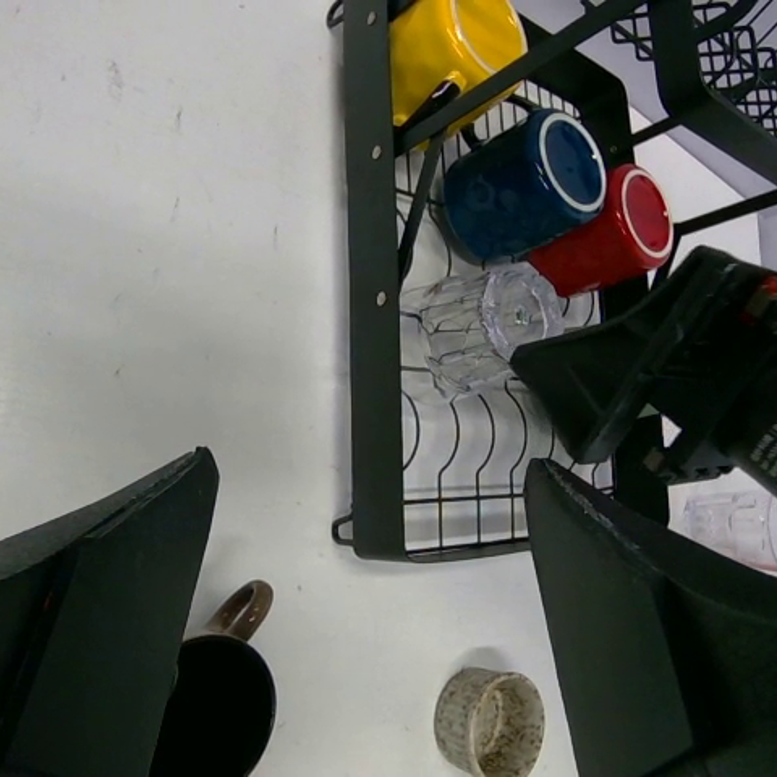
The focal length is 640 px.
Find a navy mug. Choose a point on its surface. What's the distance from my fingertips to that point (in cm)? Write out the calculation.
Where the fingertips would meet: pixel (368, 468), depth ~ 14.9 cm
Navy mug: pixel (517, 193), depth ~ 42.5 cm
Ahead = object depth - fingertip depth = 42.5 - 14.9 = 27.6 cm
Right of the fingertips ~ 8.9 cm
Down from the fingertips ~ -15.2 cm
Total distance = sqrt(ahead**2 + right**2 + down**2) = sqrt(27.6**2 + 8.9**2 + (-15.2)**2) = 32.7 cm
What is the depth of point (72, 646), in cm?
8.5
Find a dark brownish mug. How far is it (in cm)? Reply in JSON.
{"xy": [219, 719], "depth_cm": 27.8}
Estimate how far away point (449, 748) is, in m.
0.418
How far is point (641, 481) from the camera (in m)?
0.537
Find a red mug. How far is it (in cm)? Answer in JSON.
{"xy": [628, 238], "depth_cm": 46.2}
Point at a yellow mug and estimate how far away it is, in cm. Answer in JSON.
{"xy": [445, 41], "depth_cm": 37.4}
